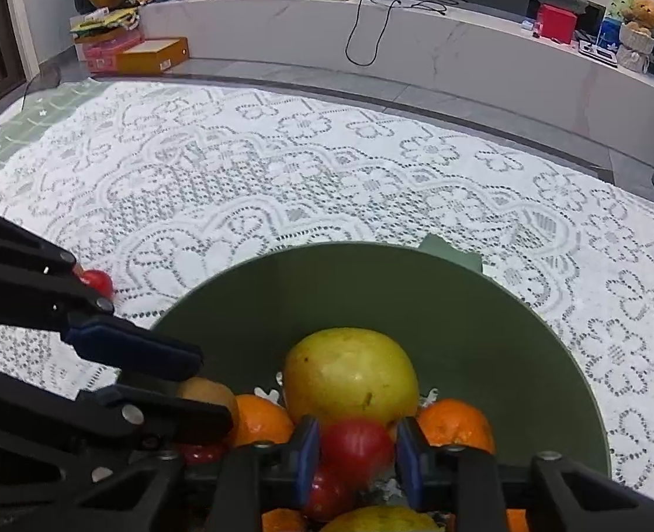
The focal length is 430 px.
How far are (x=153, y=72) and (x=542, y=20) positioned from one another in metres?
1.656

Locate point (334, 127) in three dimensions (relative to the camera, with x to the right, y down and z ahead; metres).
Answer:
(0.006, -0.152, 0.465)

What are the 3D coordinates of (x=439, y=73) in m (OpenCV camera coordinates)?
(0.403, -0.733, 1.500)

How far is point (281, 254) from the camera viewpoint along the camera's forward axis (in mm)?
206

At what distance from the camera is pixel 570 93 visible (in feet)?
4.278

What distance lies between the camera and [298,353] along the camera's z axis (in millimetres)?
204

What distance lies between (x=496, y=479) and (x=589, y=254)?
31.9 cm

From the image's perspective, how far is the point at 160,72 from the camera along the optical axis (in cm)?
180.8

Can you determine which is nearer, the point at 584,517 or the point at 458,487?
the point at 584,517

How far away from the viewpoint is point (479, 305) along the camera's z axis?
0.195 metres

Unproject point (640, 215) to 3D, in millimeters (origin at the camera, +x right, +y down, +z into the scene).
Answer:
(327, -65, 375)

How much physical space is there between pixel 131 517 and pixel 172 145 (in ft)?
1.473

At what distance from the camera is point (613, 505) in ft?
0.192

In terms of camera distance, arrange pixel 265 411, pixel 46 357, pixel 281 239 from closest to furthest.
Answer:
pixel 265 411
pixel 46 357
pixel 281 239

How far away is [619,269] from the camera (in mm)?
316

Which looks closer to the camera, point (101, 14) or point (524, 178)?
point (524, 178)

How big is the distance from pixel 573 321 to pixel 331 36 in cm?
162.7

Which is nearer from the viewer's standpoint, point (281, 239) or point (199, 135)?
point (281, 239)

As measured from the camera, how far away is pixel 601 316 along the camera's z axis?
0.280 meters

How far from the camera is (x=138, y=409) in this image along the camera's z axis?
0.116 metres

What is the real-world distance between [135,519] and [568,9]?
1.918 meters

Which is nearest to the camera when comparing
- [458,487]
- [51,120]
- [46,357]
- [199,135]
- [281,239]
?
[458,487]

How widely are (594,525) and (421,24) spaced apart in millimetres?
1668
